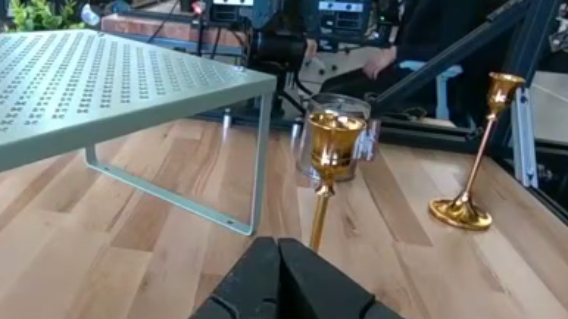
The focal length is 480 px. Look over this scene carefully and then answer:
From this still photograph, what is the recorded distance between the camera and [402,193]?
1.976 feet

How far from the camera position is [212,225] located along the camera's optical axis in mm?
456

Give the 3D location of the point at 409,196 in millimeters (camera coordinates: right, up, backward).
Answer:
(150, -46, -596)

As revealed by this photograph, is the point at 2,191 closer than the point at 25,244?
No

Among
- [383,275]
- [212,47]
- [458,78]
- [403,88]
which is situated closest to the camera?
[383,275]

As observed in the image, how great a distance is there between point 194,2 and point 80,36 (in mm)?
1712

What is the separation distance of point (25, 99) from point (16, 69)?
69 millimetres

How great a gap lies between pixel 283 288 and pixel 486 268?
16.91 inches

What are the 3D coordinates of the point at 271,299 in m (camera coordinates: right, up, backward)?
(-0.002, -0.023, -0.076)

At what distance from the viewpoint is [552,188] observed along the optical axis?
0.809 meters

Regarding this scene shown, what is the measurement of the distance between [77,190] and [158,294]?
0.186m

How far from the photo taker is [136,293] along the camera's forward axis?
345 millimetres

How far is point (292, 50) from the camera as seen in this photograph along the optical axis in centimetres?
69.5

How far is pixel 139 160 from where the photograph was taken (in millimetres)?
562

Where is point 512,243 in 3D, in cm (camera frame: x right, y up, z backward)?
(23.8, -8.9, -52.2)

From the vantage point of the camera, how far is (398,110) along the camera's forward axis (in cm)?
86.5

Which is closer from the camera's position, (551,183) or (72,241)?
(72,241)

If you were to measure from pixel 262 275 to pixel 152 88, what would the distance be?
0.828 ft

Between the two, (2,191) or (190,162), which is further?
(190,162)

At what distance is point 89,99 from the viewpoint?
27.2 cm

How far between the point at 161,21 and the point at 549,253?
1595 millimetres

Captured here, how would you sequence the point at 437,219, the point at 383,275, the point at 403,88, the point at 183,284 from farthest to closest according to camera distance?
the point at 403,88 → the point at 437,219 → the point at 383,275 → the point at 183,284

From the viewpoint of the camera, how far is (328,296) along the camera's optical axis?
0.077 meters
